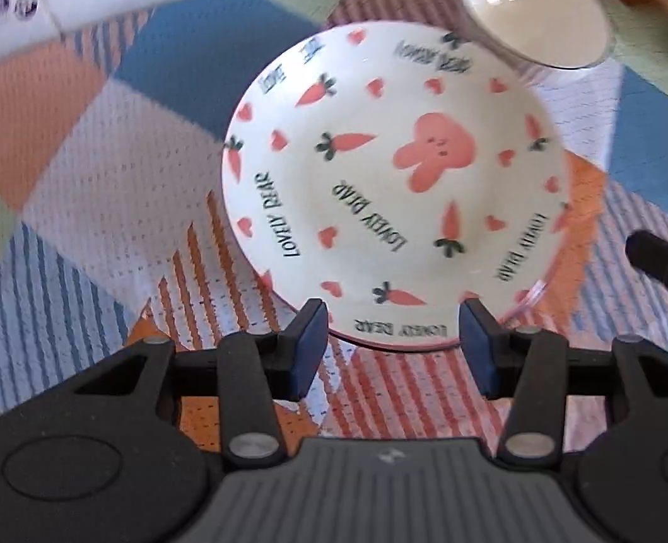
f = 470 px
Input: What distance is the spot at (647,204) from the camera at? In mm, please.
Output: Approx. 320 millimetres
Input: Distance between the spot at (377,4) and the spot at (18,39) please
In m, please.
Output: Approx. 0.357 metres
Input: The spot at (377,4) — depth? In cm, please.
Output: Approx. 35.4 centimetres
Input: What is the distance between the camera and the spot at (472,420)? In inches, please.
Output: Approx. 10.9 inches
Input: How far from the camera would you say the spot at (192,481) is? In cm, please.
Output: Approx. 5.8 centimetres
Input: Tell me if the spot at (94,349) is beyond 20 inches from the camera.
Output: No
